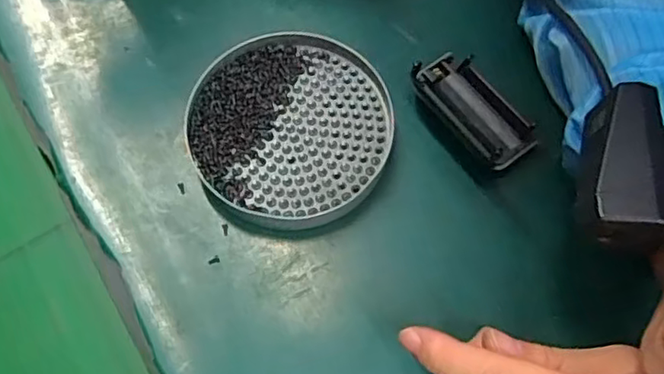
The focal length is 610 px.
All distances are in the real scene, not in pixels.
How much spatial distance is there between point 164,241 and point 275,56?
0.12m

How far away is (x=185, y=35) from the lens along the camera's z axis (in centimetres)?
38.5

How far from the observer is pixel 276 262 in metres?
0.33

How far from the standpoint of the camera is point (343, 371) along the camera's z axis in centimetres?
31.0

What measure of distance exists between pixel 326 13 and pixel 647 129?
0.681 ft

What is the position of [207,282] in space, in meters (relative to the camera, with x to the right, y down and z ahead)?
(-0.066, 0.051, 0.322)

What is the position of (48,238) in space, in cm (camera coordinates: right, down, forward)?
(-16.0, 2.9, 34.0)

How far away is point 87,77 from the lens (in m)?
0.37

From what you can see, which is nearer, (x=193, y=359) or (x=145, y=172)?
(x=193, y=359)

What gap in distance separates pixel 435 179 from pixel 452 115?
39 millimetres

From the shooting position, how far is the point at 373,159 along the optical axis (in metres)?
0.34

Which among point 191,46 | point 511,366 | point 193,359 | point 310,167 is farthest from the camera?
point 191,46

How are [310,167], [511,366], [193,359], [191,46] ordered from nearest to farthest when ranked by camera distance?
[511,366], [193,359], [310,167], [191,46]

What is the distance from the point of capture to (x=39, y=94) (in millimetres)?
359

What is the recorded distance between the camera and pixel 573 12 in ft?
1.05

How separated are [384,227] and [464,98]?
9.1 centimetres

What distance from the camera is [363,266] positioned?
12.98 inches

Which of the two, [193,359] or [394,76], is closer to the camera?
[193,359]

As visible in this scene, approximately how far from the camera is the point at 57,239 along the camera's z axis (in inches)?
13.41

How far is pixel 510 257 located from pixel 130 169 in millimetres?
217

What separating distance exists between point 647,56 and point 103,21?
0.31 m

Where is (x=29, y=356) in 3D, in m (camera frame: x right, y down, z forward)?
(-0.161, 0.090, 0.321)

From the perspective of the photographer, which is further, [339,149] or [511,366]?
[339,149]
